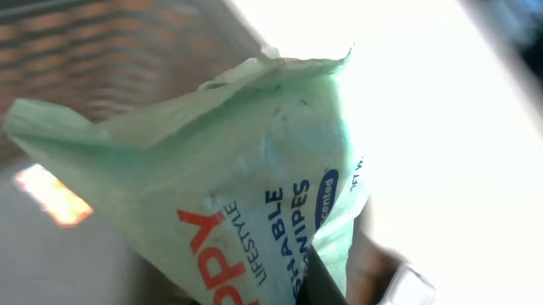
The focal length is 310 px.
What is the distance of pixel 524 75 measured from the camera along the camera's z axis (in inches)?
17.32

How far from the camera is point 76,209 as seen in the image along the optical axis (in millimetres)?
352

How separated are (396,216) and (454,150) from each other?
0.631ft

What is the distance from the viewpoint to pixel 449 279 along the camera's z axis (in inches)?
25.61

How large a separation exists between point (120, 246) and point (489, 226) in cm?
58.9

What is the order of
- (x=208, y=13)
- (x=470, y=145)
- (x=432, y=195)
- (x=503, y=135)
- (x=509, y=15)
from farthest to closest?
(x=432, y=195), (x=470, y=145), (x=503, y=135), (x=509, y=15), (x=208, y=13)

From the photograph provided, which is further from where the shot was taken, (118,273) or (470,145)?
(470,145)

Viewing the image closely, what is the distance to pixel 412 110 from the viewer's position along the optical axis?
0.51 meters

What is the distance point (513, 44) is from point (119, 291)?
602 millimetres

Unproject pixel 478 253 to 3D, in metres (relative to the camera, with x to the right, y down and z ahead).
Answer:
(0.385, 0.188, 0.583)

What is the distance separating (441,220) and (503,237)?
0.10 m

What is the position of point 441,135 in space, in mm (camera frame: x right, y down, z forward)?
(276, -27, 506)

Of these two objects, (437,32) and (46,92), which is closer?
(46,92)

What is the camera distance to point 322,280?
0.224 feet

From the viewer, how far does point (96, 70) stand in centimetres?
30.0

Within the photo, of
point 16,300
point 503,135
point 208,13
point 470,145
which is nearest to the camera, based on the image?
point 208,13

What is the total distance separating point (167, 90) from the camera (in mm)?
332

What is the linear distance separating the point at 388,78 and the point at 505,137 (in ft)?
0.62

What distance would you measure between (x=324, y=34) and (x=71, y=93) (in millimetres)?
387

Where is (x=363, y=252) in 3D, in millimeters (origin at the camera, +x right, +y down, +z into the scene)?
(197, 215, 672)

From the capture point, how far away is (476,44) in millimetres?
423

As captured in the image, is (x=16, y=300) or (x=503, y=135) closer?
(x=16, y=300)

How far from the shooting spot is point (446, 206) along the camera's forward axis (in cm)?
56.7
